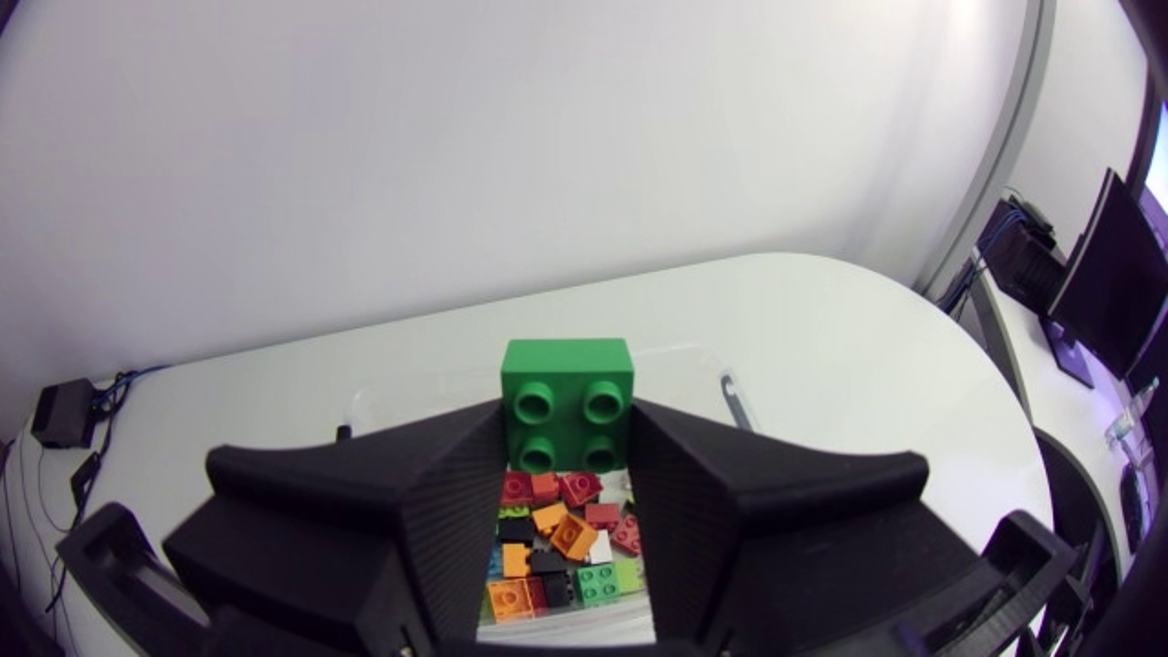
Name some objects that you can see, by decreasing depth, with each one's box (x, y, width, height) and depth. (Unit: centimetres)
red toy brick: [560, 473, 42, 34], 34.9 cm
red toy brick: [500, 471, 33, 35], 34.8 cm
orange toy brick: [531, 473, 29, 33], 34.2 cm
red toy brick: [584, 504, 36, 27], 34.1 cm
orange toy brick: [531, 502, 37, 35], 33.5 cm
red toy brick: [610, 515, 31, 40], 33.0 cm
orange toy brick: [551, 515, 48, 45], 32.2 cm
orange toy brick: [502, 542, 27, 37], 30.3 cm
clear plastic box: [345, 345, 416, 301], 30.1 cm
orange toy brick: [487, 579, 48, 43], 27.1 cm

